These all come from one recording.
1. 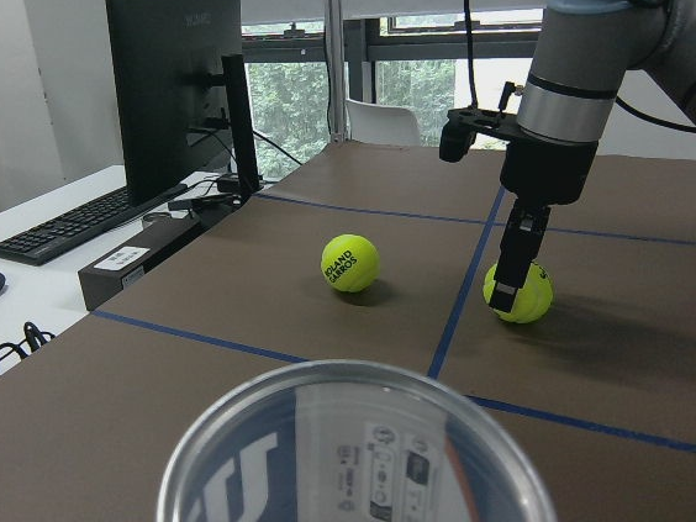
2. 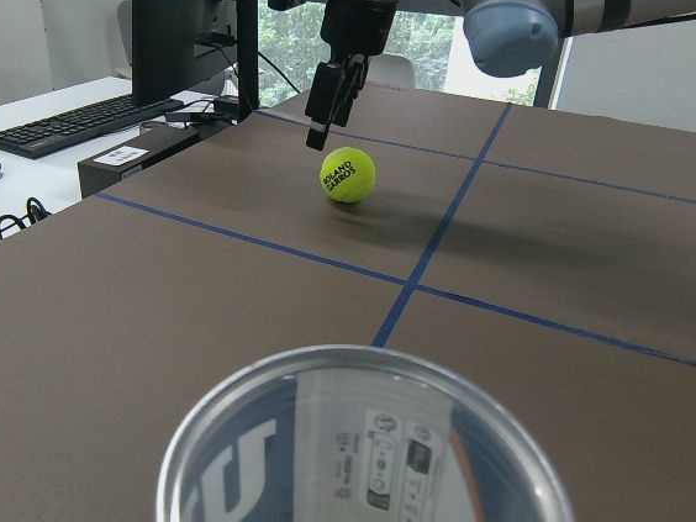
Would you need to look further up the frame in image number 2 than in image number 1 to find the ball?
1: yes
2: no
1
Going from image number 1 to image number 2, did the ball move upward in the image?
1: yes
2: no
1
